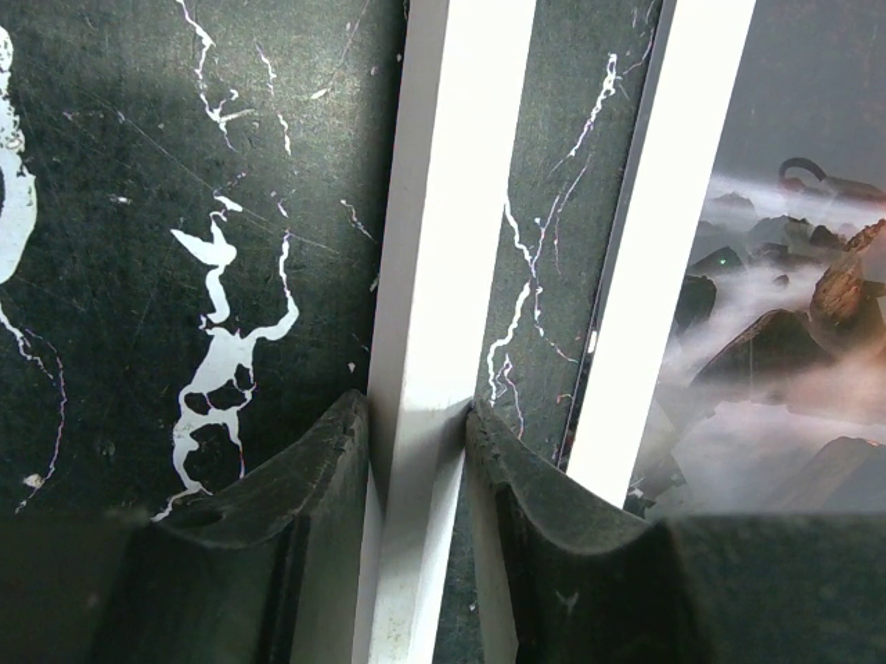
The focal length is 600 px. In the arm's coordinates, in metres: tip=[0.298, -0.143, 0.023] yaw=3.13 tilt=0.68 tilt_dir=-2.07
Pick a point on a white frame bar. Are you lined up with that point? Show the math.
White frame bar: pixel (679, 97)
Going straight down, the gripper lands at: (415, 409)
Gap right in the image ≈ 0.077 m
Gap up in the image ≈ 0.076 m
Image right, in the arm's axes = (cos(yaw), sin(yaw)) = (cos(3.13), sin(3.13)) = (-1.000, 0.012)
Image up, in the arm's axes = (-sin(yaw), cos(yaw)) = (-0.012, -1.000)
Move = gap right * image right + gap up * image up = 0.077 * (-1.000, 0.012) + 0.076 * (-0.012, -1.000) = (-0.078, -0.075) m
New position = tip + move = (0.298, -0.143) + (-0.078, -0.075) = (0.220, -0.218) m
Length of the move = sqrt((-0.078)^2 + (-0.075)^2) = 0.108 m
Lined up (within 0.02 m)? 0.108 >= 0.02, so no
